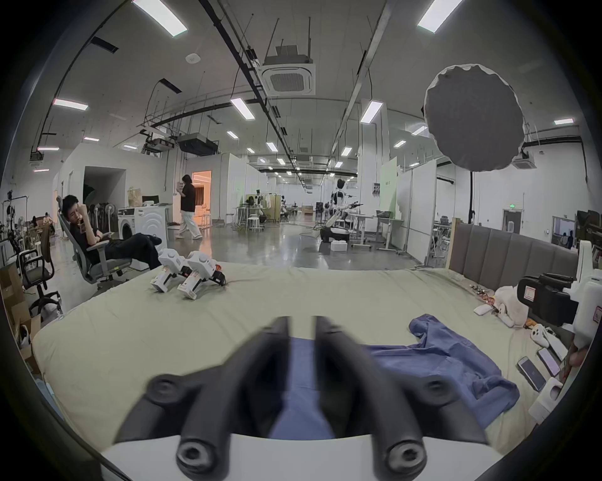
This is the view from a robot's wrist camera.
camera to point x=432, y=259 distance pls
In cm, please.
Somewhere near 316.2 cm.

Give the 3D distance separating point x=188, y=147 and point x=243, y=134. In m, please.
~2.487 m

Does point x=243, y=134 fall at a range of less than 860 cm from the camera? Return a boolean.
true

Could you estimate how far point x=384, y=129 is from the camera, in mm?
It's about 5125 mm away.

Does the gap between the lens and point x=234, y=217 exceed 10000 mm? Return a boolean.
false

